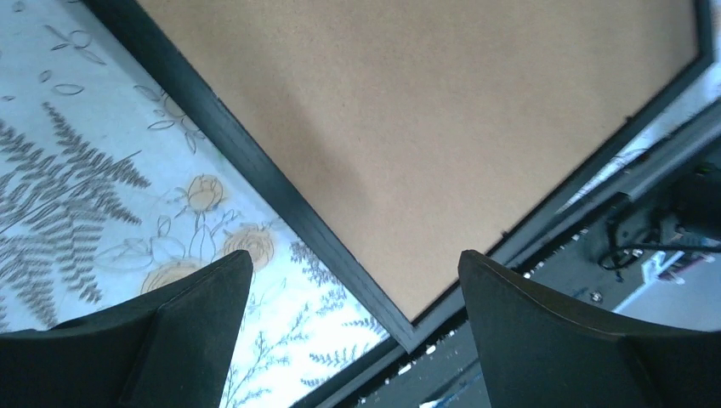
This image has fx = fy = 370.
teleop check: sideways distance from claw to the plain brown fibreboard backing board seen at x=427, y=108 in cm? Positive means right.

+3.9

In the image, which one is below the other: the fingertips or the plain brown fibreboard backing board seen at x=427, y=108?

the fingertips

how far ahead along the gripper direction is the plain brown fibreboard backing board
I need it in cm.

9.5

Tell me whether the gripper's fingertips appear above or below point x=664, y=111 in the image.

below

